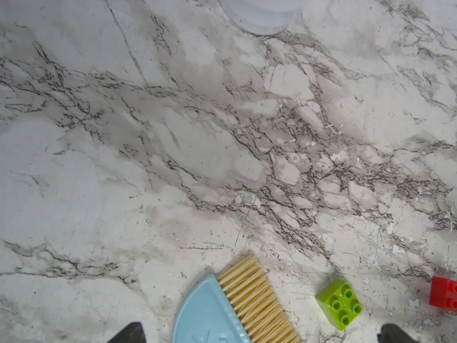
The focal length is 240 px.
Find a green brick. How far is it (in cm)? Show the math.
Pixel: (341, 306)
Edge pixels: (326, 316), (353, 292)
Apparent span = √((353 - 326)² + (316 - 292)²) = 36 px
Physical span ≈ 3.4 cm
Depth = focal length · physical span / apparent span = 240 · 3.4 / 36 = 22.7 cm
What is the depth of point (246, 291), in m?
0.22
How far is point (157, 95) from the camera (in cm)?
23.4
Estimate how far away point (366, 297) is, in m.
0.26
